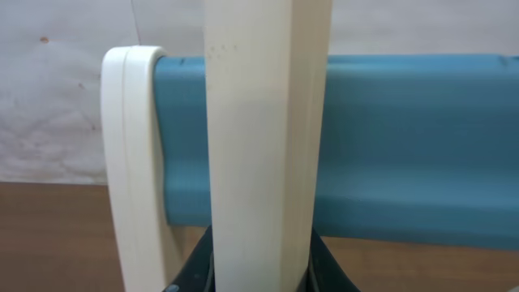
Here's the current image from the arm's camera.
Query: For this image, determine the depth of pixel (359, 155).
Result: It's roughly 9.4 cm from the lens.
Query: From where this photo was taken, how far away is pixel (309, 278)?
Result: I'd estimate 7.4 cm.
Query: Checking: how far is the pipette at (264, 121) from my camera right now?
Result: Maybe 5.6 cm.
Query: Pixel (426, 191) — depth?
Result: About 9.5 cm.
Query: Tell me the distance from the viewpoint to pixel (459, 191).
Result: Roughly 9.4 cm from the viewpoint.
